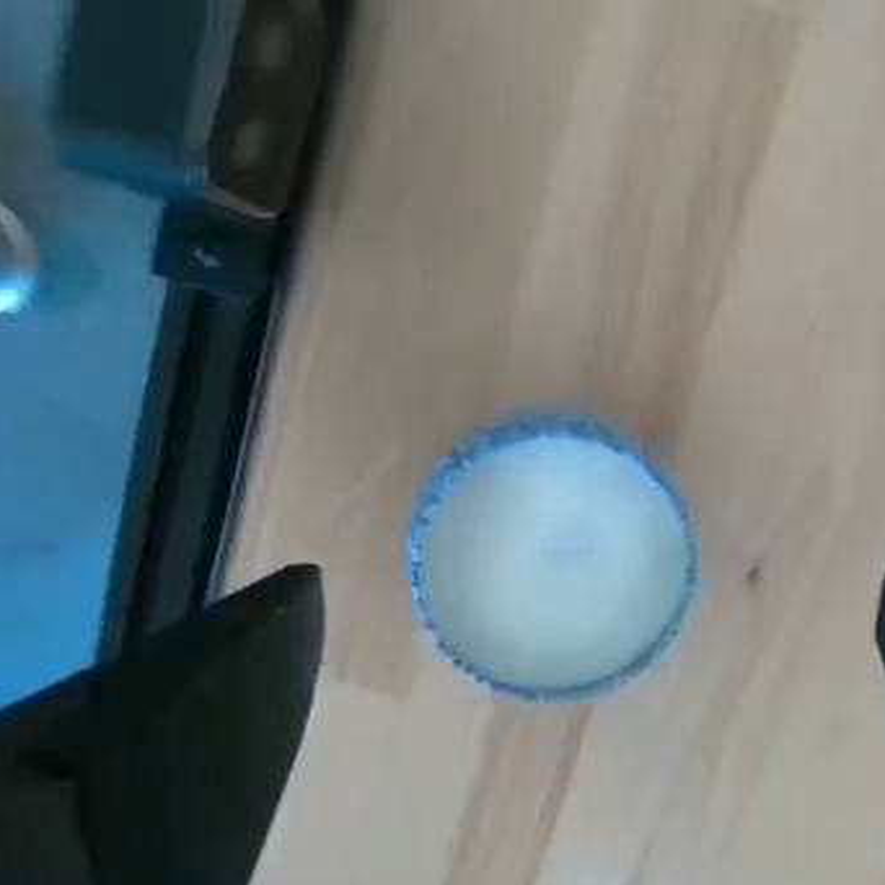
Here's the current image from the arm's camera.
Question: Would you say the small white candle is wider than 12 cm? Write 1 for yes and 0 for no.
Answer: 0

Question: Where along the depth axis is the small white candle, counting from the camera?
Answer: 17.6 cm

